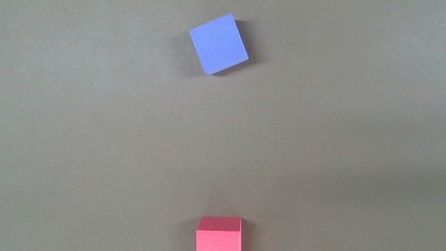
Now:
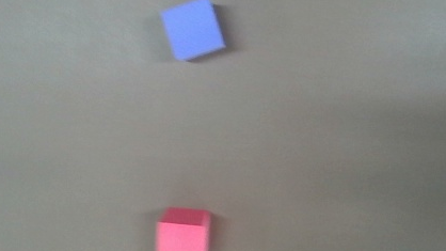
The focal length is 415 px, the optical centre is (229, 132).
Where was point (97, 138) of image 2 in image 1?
[132, 153]
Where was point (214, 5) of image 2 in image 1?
[238, 21]
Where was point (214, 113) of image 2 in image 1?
[243, 123]
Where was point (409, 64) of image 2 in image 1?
[426, 65]
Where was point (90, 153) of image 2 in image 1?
[125, 168]
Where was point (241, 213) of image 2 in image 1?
[273, 217]
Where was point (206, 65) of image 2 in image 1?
[232, 78]
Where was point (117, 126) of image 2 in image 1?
[151, 141]
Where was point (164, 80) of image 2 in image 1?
[193, 94]
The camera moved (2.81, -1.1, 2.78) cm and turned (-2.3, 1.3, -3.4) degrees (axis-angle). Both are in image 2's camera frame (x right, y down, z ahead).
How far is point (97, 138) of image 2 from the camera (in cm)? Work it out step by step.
Same point in image 1: (132, 153)
Lens distortion: small
With the camera's turn undone = (132, 153) rotated by (2.3, -1.3, 3.4) degrees = (122, 130)
Disparity in x = 122 - 97 = 25 px
Pixels from centre = 122 - 229 = -107 px
Depth = (focal length × move right - pixels from centre × move ahead) / disparity = (415 × 2.81 - (-107) × 2.78) / 25 = (1166.15 - (-297.46)) / 25 = 1463.61 / 25 = 58.5 cm
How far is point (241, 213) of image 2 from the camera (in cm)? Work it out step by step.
Same point in image 1: (273, 217)
Lens distortion: small
With the camera's turn undone = (273, 217) rotated by (2.3, -1.3, 3.4) degrees = (259, 202)
Disparity in x = 259 - 241 = 18 px
Pixels from centre = 259 - 229 = 30 px
Depth = (focal length × move right - pixels from centre × move ahead) / disparity = (415 × 2.81 - 30 × 2.78) / 18 = (1166.15 - 83.4) / 18 = 1082.75 / 18 = 60.2 cm
